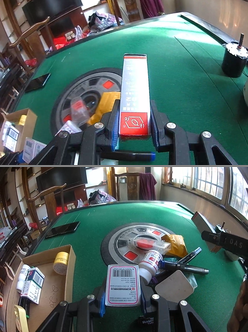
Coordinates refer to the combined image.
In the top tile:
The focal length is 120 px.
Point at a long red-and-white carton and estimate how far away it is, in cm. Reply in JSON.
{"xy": [135, 91], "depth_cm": 11.3}
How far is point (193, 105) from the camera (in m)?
0.181
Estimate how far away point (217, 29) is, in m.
0.338
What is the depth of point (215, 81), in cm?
20.0
